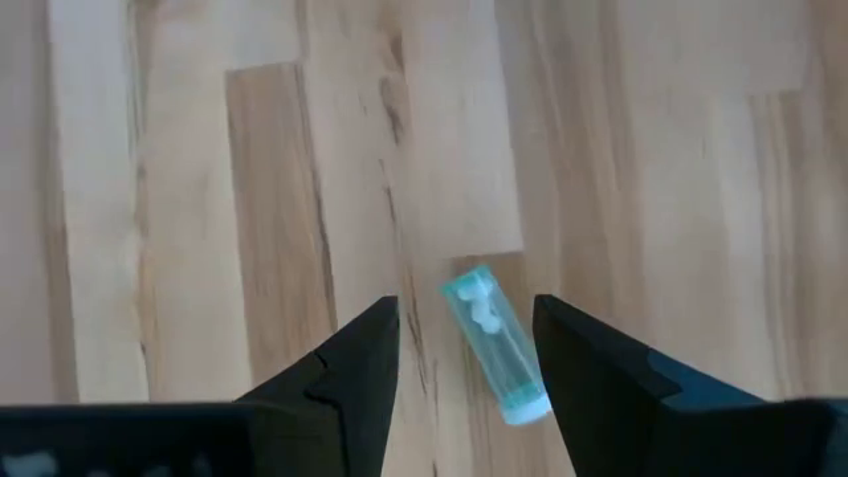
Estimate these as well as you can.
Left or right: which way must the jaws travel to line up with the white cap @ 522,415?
right
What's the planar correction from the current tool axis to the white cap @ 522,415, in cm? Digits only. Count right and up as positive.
[2.9, -8.4]
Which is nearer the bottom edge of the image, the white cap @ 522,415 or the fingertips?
the white cap @ 522,415
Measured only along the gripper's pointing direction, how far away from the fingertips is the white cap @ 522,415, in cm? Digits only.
5.5
